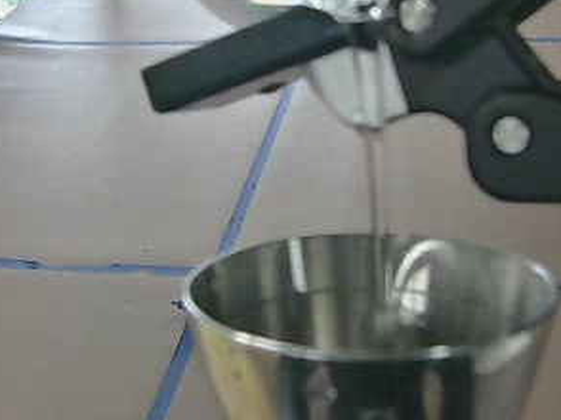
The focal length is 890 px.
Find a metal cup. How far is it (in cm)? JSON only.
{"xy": [371, 378], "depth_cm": 16.7}
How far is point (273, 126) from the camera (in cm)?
79.0
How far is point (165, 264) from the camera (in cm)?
62.1
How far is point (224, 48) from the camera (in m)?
0.165
